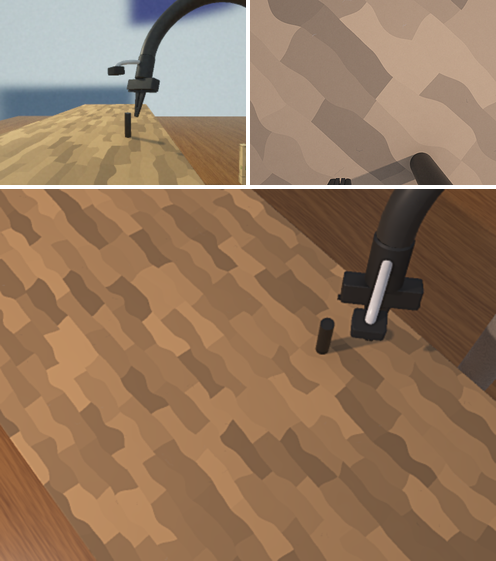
From the camera's viewpoint, the farther of the surface at [325, 115] and the cylinder at [427, 171] is the surface at [325, 115].
Looking through the camera, the surface at [343, 31] is about 21.6 centimeters away.
The distance from the camera to the surface at [459, 179] is 21.9 centimeters.
The camera sees the surface at [469, 69] at a depth of 21.6 centimeters.
As the crow flies, the cylinder at [427, 171] to the surface at [459, 179] is 6.9 centimeters.
The scene depth at the surface at [453, 133] is 21.7 centimeters.
The camera's distance to the surface at [347, 5] comes out to 21.5 centimeters.
